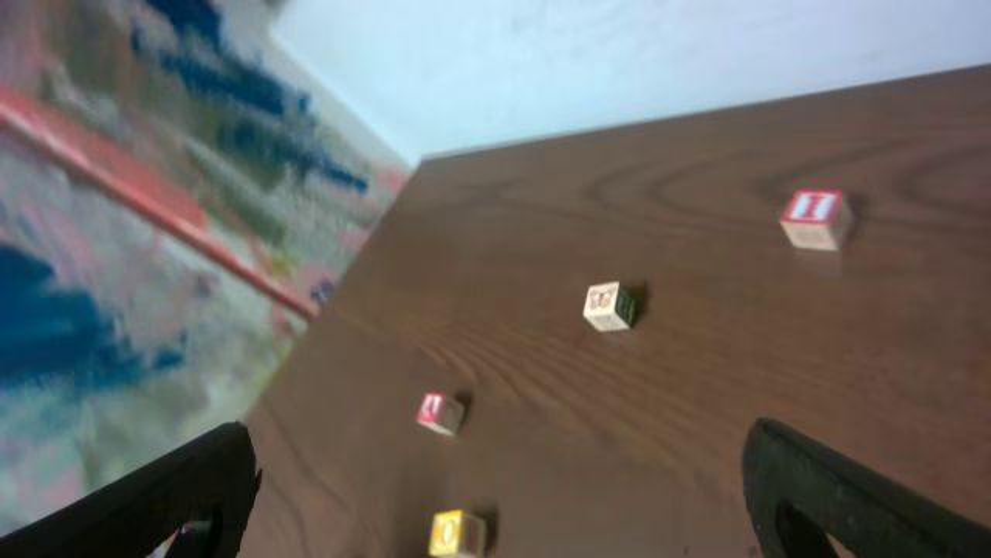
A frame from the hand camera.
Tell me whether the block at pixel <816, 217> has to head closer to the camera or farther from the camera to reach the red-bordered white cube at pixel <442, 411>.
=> farther
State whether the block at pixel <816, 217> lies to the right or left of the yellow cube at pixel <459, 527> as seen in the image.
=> right
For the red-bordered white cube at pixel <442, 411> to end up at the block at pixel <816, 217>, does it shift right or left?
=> right
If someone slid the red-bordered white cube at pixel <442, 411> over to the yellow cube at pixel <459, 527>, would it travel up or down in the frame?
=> down
